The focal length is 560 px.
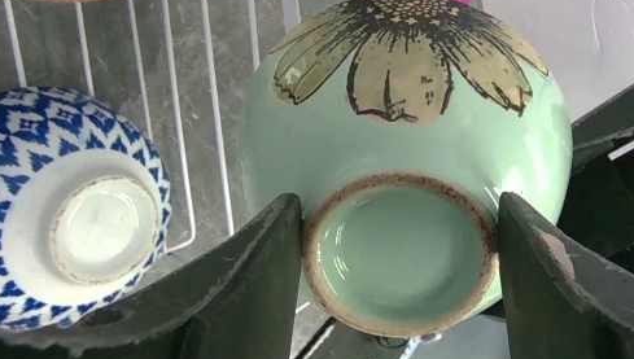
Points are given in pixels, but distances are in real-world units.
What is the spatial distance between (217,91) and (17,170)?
16.9 cm

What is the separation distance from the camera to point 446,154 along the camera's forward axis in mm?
138

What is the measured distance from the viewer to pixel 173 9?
364 mm

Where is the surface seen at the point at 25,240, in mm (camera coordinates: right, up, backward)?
(-114, -23, -246)

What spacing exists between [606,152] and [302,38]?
0.450 feet

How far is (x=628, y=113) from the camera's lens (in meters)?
0.216

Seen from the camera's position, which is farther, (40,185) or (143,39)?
(143,39)

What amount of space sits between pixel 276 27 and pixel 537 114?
1.022 feet

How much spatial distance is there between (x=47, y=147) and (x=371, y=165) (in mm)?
168

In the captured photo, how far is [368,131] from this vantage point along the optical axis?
142mm

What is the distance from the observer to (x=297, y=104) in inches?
6.09

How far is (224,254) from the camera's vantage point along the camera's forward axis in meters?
0.102

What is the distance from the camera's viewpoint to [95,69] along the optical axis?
1.087 feet

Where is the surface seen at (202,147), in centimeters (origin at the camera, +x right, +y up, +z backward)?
(-7.5, 2.3, -39.4)

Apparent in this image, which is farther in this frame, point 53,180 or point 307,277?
point 53,180

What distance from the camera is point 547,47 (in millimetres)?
717

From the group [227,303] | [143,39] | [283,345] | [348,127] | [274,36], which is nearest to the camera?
[227,303]

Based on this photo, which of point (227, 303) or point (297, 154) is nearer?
point (227, 303)

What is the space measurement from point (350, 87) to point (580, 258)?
0.251 feet

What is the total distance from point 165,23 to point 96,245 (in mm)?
160

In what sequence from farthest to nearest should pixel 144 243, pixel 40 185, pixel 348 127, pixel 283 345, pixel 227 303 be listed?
pixel 144 243
pixel 40 185
pixel 348 127
pixel 283 345
pixel 227 303

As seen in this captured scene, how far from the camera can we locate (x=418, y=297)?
153 mm

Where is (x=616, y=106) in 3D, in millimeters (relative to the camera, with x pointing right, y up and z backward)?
(126, 30, -218)
